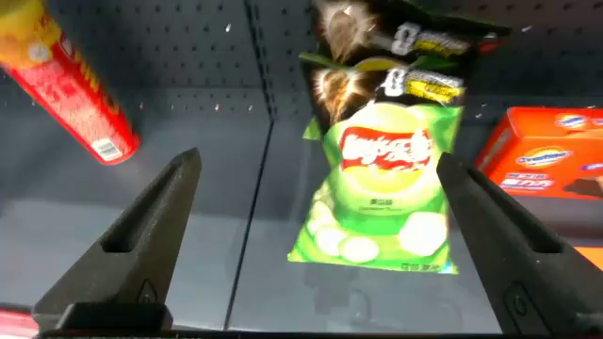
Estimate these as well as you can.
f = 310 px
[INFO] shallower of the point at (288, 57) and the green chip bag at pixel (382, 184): The green chip bag at pixel (382, 184)
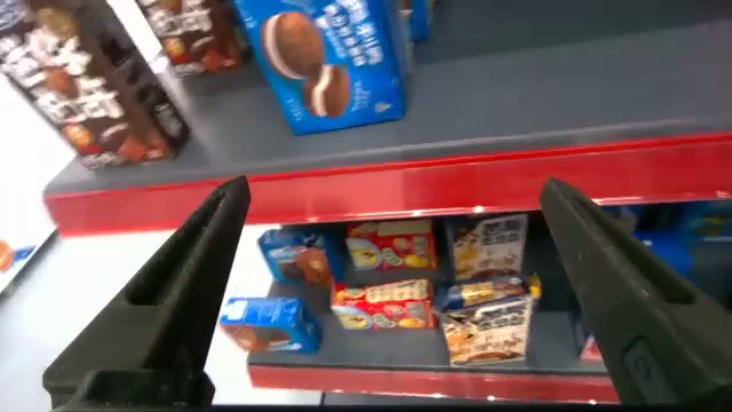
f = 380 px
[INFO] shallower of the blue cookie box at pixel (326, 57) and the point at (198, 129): The blue cookie box at pixel (326, 57)
